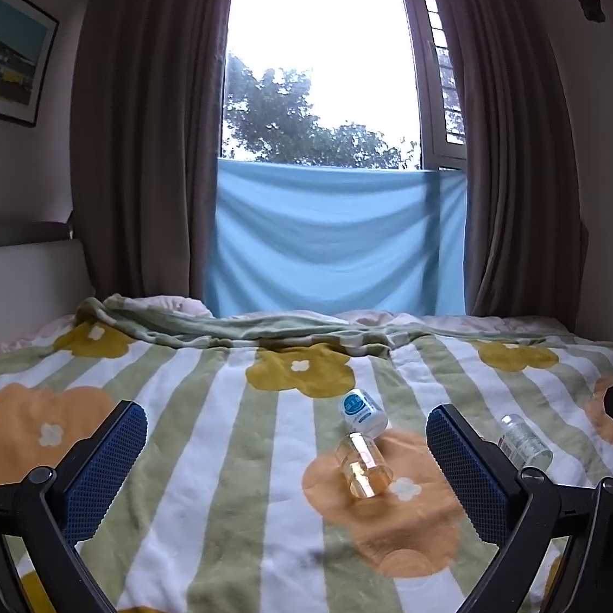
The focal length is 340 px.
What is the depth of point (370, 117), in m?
1.218
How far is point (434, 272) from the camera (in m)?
1.321
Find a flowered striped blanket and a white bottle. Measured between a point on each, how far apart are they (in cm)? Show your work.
Flowered striped blanket: at (235, 550), depth: about 29.9 cm
White bottle: at (365, 418), depth: about 49.9 cm
Difference in the image plane: about 20.5 cm
Depth difference = 49.9 - 29.9 = 20.0 cm
Total distance = sqrt(difference in the image plane^2 + depth difference^2) = sqrt(20.5^2 + 20.0^2) = 28.6 cm
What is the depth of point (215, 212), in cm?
119.9
